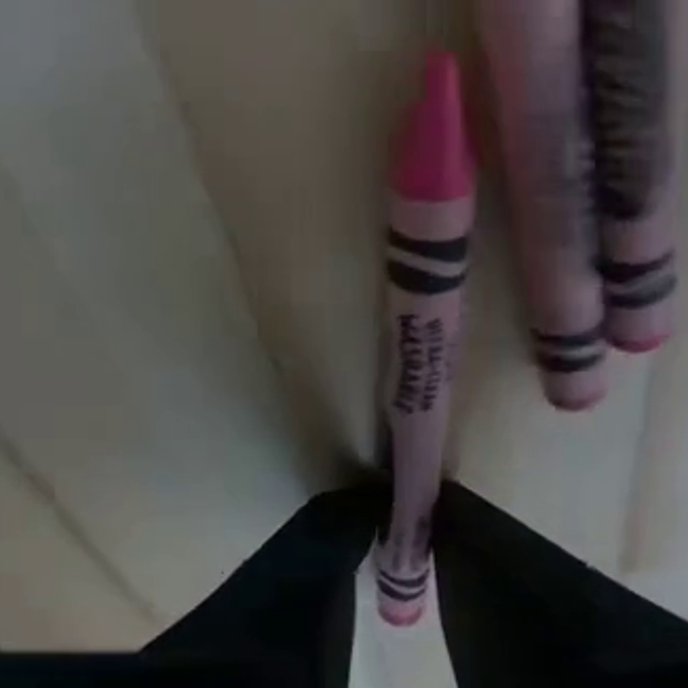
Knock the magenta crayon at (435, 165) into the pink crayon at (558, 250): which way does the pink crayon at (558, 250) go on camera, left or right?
Right.

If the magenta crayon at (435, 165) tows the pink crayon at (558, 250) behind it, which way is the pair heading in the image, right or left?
Left.

